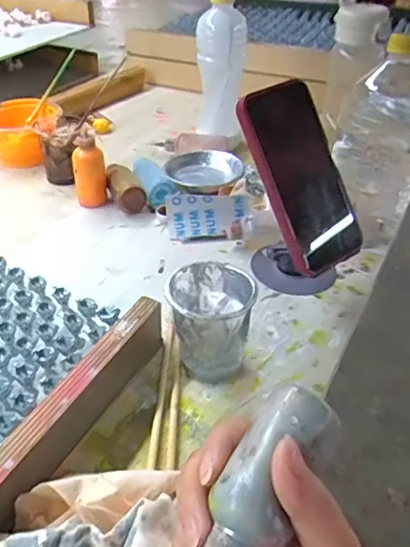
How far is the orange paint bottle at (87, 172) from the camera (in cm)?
62.7
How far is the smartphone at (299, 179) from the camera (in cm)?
46.7
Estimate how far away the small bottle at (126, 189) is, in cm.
65.1
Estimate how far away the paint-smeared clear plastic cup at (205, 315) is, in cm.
40.5
